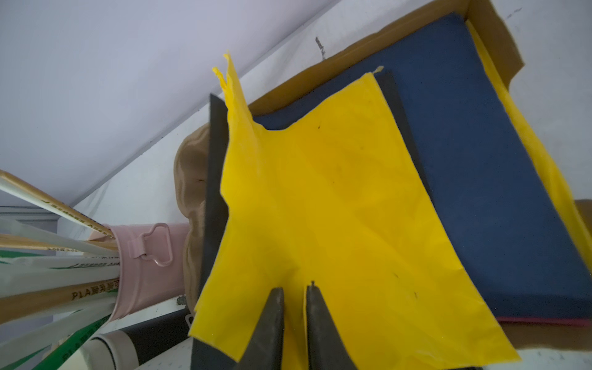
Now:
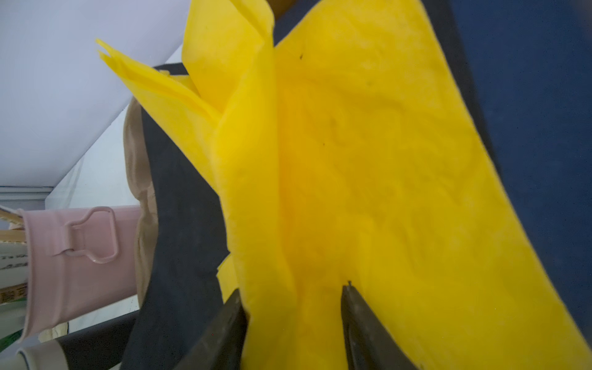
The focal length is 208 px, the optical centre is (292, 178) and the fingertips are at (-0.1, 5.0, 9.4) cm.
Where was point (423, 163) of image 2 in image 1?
[393, 195]
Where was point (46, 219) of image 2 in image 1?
[125, 231]
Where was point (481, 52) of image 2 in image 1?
[421, 136]
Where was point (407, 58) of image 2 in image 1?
[382, 136]
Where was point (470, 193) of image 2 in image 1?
[419, 213]
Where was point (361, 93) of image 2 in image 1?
[357, 153]
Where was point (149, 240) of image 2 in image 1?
[195, 249]
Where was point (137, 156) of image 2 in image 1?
[186, 184]
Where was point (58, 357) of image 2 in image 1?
[128, 341]
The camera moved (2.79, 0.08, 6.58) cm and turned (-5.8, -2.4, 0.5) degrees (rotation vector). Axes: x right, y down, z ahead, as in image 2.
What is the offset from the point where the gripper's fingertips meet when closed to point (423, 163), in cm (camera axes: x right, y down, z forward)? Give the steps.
Same point in image 1: (393, 195)
Lens distortion: small
Without the rotation = (393, 195) rotated by (5.8, 2.4, -0.5) degrees = (404, 173)
Shift in x = 404 − 423 = -19 px
Pixels from centre = 404 − 292 = 112 px
Depth = (focal length × move right − pixels from centre × move ahead) ÷ shift = (208 × 2.79 − 112 × 6.58) ÷ (-19) = (580.32 − 736.96) ÷ (-19) = -156.64 ÷ (-19) = 8.2 cm
Right of the camera = (x − centre x) × depth ÷ focal length = (423 − 292) × 8.2 ÷ 208 = 5.2 cm
Down from the camera = (y − centre y) × depth ÷ focal length = (163 − 178) × 8.2 ÷ 208 = -0.6 cm
From the fingertips = (right, down, depth) − fingertips = (5.2, -0.6, 8.2) − (-0.1, 5.0, 9.4) = (5.3, -5.6, -1.2) cm
Is that point where the fingertips would close? no
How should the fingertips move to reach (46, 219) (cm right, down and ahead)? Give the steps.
Same point in image 1: (125, 231)
Lens distortion: small
Without the rotation = (125, 231) rotated by (5.8, 2.4, -0.5) degrees = (142, 209)
Shift in x = 142 − 46 = 96 px
Pixels from centre = 142 − 292 = -150 px
Depth = (focal length × move right − pixels from centre × move ahead) ÷ shift = (208 × 2.79 − (-150) × 6.58) ÷ 96 = (580.32 − (-987)) ÷ 96 = 1567.32 ÷ 96 = 16.3 cm
Right of the camera ≈ -19.4 cm
Down from the camera ≈ 3.0 cm
From the fingertips = (right, down, depth) − fingertips = (-19.4, 3.0, 16.3) − (-0.1, 5.0, 9.4) = (-19.3, -2.0, 6.9) cm
Is that point where the fingertips would close? no
